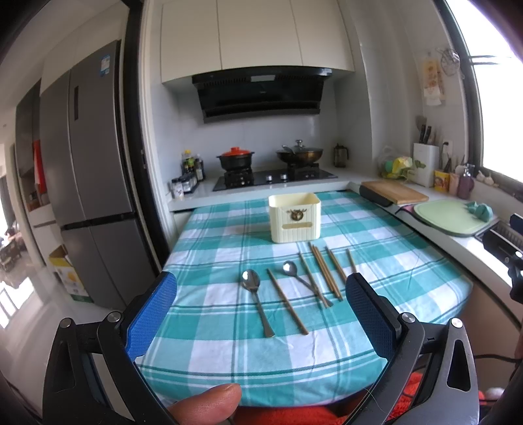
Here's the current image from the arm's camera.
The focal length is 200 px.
(1) What's the depth of the cream ribbed utensil box in this frame? Give it in centimetres. Answer in a sentence.
Solution: I'd say 60.6 centimetres.
(2) What's the depth of the chopstick at (275, 282) in this frame? Give it in centimetres. Tell me briefly.
Solution: Depth: 47.7 centimetres.
(3) need width of the cream ribbed utensil box
Give it in centimetres. Tell me briefly.
Solution: Approximately 15.7 centimetres.
(4) Depth to the stove at (244, 177), please. Give it in centimetres. Tell me briefly.
Solution: Estimated at 126.1 centimetres.
